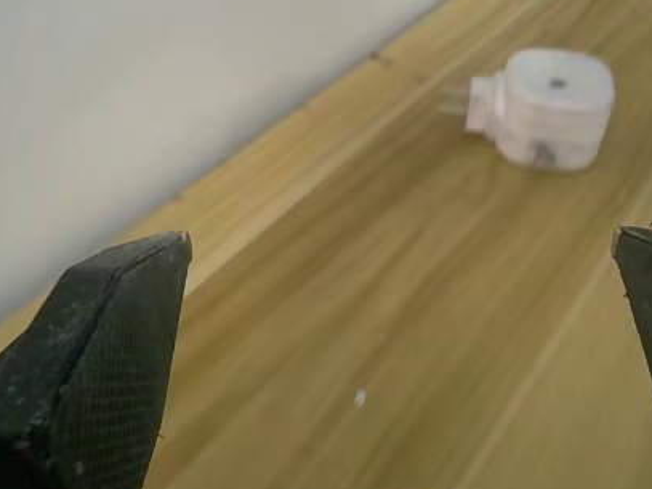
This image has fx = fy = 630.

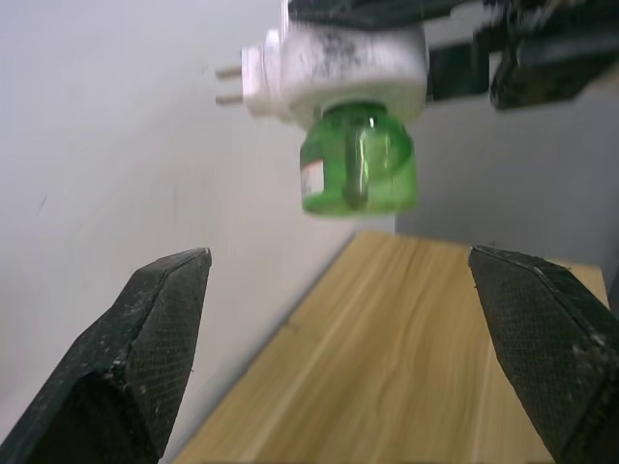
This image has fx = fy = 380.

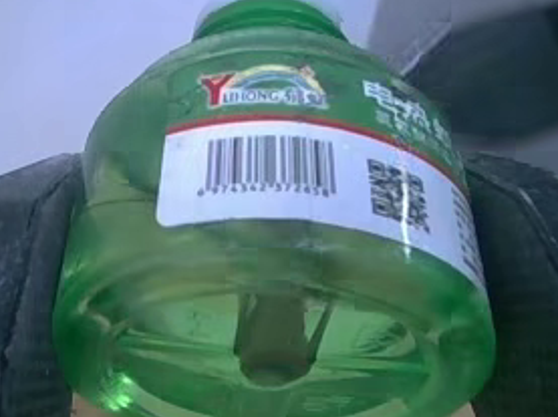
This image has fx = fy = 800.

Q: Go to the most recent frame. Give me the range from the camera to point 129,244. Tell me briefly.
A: Approximately 0.070 m.
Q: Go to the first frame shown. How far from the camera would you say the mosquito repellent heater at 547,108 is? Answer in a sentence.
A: The mosquito repellent heater at 547,108 sits about 0.300 m away.
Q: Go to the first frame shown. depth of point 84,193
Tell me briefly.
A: Roughly 0.330 m from the viewpoint.
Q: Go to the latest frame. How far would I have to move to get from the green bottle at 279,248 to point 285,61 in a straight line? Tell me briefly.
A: About 0.023 m.
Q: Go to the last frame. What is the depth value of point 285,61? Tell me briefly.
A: About 0.080 m from the camera.
